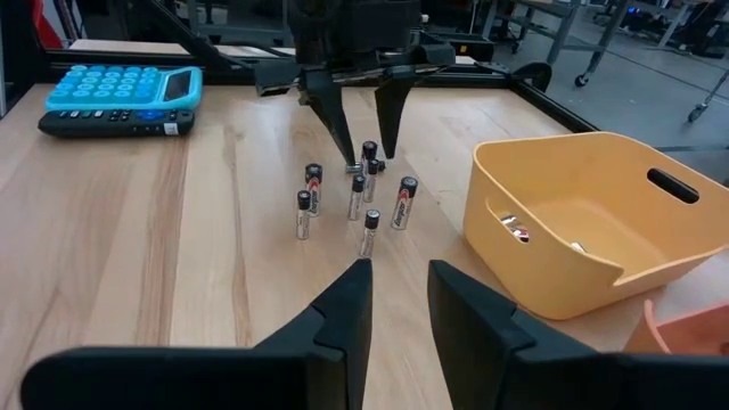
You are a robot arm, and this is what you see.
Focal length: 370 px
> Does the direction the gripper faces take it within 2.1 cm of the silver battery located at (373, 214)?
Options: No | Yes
No
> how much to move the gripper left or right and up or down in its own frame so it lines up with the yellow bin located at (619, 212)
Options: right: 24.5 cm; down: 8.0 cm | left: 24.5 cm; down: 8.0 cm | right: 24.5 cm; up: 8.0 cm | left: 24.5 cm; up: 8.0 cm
right: 24.5 cm; down: 8.0 cm
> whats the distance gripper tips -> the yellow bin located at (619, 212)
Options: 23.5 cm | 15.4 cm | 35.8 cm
35.8 cm
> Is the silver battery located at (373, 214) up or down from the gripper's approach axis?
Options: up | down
down
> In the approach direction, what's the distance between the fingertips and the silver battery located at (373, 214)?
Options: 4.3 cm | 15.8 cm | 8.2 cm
15.8 cm
